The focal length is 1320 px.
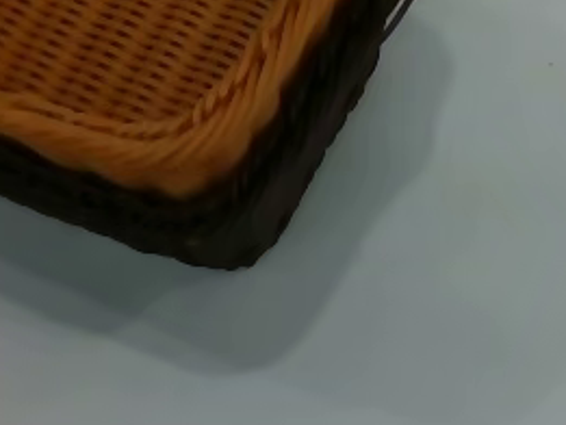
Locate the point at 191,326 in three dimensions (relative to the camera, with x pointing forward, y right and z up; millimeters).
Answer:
(533, -37, -46)

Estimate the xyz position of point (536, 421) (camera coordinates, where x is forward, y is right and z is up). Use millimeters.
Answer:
(495, 96, -79)

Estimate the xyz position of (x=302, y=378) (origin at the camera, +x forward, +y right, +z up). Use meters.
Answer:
(0.516, 0.008, -0.065)

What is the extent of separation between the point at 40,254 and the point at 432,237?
0.540 ft

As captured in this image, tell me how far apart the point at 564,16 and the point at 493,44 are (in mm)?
36

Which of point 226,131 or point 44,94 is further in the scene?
point 44,94

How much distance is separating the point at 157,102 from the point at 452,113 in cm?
12.8

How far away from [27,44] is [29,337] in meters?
0.128

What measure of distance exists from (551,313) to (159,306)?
0.519 ft

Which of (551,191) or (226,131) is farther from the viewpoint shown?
(551,191)

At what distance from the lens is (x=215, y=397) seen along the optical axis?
1.692ft

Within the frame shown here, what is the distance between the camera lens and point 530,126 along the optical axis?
564mm

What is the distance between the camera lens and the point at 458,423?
49.8 cm

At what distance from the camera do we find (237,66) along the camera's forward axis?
0.427 meters

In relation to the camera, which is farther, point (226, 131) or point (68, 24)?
point (68, 24)

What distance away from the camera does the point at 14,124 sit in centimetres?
43.5

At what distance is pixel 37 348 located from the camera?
1.760 feet

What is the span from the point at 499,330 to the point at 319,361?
0.072 metres

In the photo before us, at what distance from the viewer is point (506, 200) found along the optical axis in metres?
0.546

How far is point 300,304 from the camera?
1.746 ft

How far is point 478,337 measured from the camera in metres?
0.516
